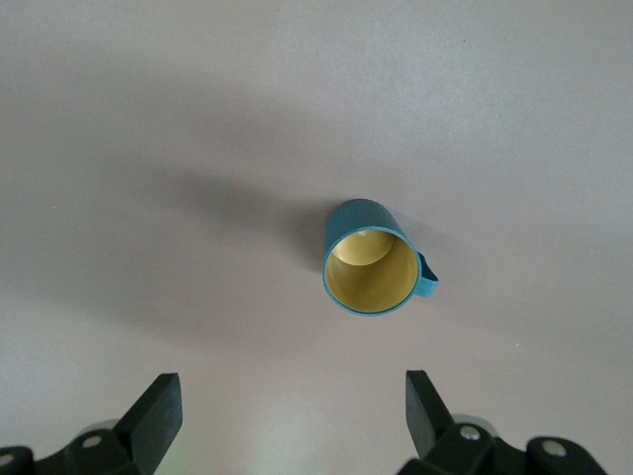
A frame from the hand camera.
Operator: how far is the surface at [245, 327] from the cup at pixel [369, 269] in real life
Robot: 16.1 centimetres
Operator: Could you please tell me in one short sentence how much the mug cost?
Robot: I can't tell the mug's price from this photo.
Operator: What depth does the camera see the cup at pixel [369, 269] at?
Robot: 39.5 centimetres
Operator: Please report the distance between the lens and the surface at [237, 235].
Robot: 40.3 centimetres
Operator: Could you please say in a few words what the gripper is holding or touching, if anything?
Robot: Nothing
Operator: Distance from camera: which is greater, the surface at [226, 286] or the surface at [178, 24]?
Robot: the surface at [226, 286]
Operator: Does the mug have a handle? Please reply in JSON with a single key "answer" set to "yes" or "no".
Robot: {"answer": "yes"}
